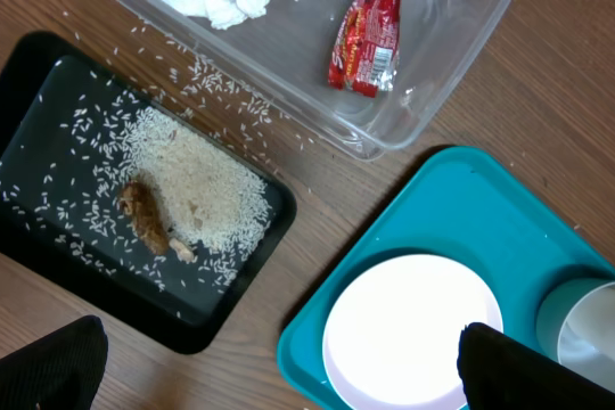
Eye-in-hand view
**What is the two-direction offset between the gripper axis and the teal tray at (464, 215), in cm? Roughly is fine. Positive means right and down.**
(18, 10)

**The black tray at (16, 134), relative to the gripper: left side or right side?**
left

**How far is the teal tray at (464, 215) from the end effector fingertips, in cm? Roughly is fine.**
34

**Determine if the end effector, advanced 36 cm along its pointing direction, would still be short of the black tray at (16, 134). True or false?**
False

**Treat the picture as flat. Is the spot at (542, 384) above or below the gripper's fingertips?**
Below

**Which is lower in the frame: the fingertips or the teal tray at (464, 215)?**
The fingertips

